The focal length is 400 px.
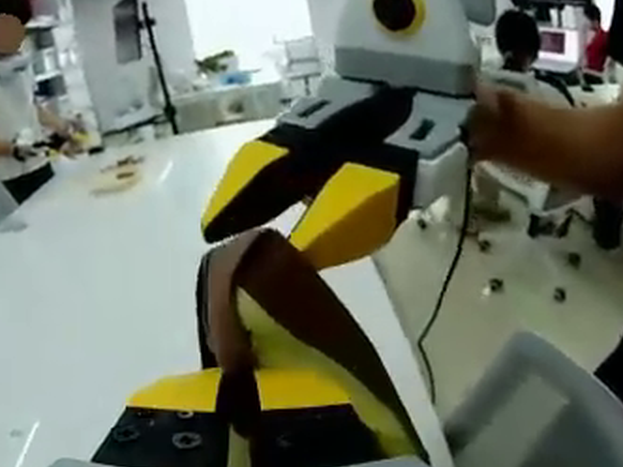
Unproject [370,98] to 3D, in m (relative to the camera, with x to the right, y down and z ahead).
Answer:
(0.031, -0.067, 0.191)

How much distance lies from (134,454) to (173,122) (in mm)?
2249

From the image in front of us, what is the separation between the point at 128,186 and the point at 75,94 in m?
3.48

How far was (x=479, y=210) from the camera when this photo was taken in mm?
2357

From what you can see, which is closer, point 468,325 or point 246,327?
point 246,327

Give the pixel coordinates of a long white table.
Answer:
[6,357]

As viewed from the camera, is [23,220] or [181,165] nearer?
[23,220]

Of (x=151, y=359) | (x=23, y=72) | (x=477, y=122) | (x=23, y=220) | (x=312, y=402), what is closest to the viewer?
(x=312, y=402)

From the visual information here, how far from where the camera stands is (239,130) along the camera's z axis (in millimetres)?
1797

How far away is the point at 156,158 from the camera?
155.6 centimetres

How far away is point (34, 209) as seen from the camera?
1218 mm

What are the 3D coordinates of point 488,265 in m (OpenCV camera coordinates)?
(0.925, 0.183, 1.921)

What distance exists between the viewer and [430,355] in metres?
1.51

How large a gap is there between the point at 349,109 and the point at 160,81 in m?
2.15

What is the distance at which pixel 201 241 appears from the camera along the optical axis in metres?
0.92

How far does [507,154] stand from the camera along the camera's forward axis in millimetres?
269

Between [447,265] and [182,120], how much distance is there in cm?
243.9

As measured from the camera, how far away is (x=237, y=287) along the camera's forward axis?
114mm
